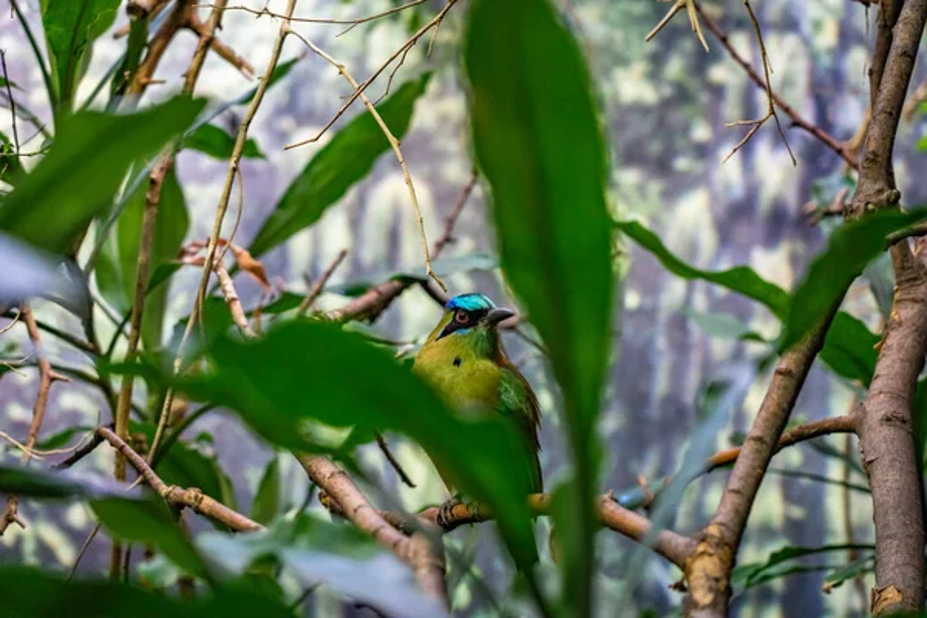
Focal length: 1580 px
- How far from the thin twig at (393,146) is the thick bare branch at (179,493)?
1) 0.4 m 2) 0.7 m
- 1)
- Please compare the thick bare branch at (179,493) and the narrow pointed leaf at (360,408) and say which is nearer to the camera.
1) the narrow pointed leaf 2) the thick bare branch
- 1)
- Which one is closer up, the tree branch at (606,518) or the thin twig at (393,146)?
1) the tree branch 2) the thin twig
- 1)
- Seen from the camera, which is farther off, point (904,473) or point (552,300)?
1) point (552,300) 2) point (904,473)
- 2)
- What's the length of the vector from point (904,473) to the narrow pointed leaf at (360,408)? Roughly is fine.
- 0.6 m.
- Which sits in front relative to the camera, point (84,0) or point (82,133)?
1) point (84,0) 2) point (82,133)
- 2)
